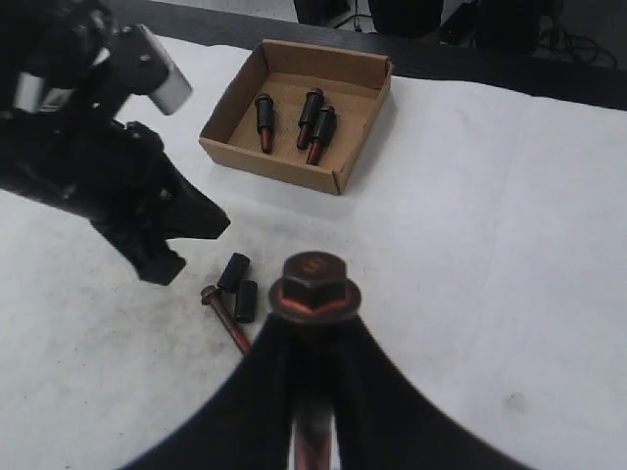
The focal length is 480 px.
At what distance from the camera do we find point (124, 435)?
0.390m

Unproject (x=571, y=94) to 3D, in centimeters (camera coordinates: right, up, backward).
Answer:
(25.4, 11.7, -48.1)

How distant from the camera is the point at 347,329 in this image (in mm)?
103

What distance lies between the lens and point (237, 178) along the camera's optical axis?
1.656ft

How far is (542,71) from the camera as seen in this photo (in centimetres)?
50.2

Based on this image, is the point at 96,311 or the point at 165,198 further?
the point at 96,311

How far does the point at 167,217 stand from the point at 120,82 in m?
0.095

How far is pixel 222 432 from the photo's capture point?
6.8cm

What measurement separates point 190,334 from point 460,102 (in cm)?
34.9

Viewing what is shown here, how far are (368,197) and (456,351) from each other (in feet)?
0.528

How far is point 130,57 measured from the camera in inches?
10.33

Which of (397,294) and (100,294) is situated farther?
(100,294)

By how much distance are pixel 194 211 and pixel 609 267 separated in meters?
0.329

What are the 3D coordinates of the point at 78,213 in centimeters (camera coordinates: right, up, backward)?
(-14.3, -0.1, -29.4)

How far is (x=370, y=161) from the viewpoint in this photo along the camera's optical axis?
485 millimetres

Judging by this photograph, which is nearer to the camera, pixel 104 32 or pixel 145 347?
pixel 104 32

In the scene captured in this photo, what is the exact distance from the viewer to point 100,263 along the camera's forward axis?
47.9cm
